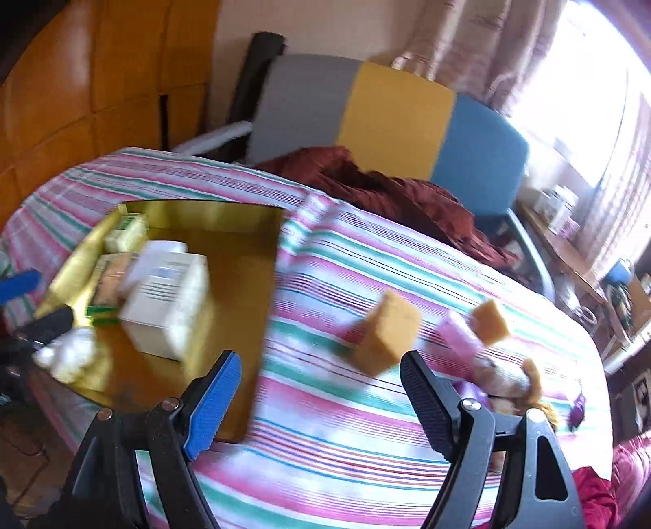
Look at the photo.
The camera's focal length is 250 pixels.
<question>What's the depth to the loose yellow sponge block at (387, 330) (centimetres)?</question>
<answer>About 22.1 cm</answer>
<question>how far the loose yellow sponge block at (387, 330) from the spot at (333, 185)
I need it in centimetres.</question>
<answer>About 43.1 cm</answer>
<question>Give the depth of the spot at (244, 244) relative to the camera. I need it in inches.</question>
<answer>About 13.2 in</answer>
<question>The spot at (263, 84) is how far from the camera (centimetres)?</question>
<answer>About 79.5 cm</answer>
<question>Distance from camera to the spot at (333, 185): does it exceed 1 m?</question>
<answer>No</answer>
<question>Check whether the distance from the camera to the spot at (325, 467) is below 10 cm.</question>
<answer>No</answer>
